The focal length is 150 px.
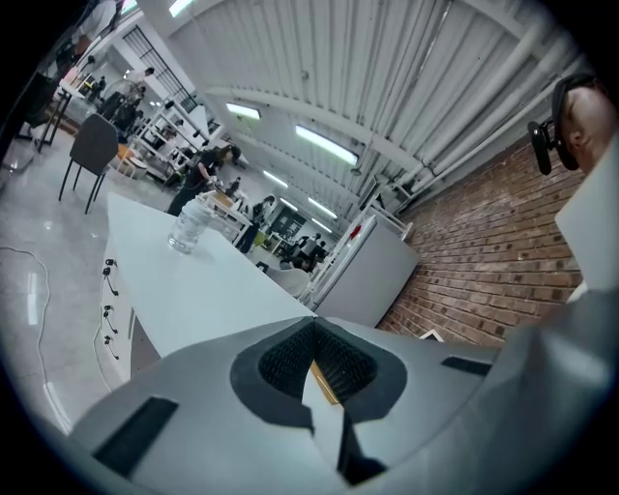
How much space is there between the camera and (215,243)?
0.62m

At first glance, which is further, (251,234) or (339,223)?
(339,223)

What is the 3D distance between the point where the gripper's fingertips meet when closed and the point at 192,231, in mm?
445

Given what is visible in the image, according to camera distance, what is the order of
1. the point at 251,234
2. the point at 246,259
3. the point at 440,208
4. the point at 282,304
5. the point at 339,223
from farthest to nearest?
the point at 339,223 > the point at 251,234 > the point at 440,208 > the point at 246,259 > the point at 282,304

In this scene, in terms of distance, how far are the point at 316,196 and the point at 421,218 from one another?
343.3 cm

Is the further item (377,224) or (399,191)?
(399,191)

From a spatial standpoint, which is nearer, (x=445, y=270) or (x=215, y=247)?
(x=215, y=247)

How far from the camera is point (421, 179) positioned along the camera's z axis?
64.68 inches

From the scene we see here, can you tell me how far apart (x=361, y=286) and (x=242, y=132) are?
5510mm

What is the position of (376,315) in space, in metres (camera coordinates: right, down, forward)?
(0.531, 0.570, 1.070)

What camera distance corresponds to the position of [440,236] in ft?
3.51

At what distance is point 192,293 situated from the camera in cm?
27.2

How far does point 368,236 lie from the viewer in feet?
3.71

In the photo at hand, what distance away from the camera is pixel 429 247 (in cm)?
115.3

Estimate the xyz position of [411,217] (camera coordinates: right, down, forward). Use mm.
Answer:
(1536, -443, 1975)

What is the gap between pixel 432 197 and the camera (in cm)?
160.6

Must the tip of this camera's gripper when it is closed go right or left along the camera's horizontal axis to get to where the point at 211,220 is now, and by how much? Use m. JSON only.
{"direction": "left", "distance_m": 0.316}

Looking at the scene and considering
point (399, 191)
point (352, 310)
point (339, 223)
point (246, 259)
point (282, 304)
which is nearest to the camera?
point (282, 304)

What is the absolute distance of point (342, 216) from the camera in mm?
4515

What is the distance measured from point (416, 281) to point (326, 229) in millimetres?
3674

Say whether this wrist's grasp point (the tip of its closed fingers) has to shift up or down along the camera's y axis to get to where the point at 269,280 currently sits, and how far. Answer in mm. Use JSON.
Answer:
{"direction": "down", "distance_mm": 122}

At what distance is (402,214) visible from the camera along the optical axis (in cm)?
244.1

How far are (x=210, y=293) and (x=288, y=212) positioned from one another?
463.5 centimetres

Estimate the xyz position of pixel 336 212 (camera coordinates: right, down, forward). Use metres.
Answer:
(0.789, -1.078, 4.575)

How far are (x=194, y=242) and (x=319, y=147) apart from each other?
328.4 cm

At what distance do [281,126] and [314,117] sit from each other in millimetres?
1284

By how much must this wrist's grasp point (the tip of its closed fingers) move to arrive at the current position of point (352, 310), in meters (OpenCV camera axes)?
(0.318, 0.463, 0.972)
